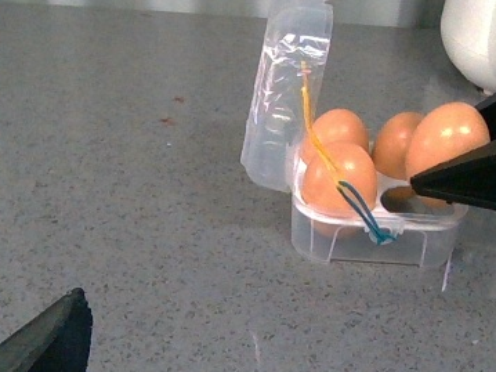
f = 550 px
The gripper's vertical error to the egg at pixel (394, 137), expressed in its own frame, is 7 cm down.
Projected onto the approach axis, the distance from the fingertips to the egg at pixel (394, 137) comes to 23 cm.
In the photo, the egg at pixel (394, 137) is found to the right of the gripper.
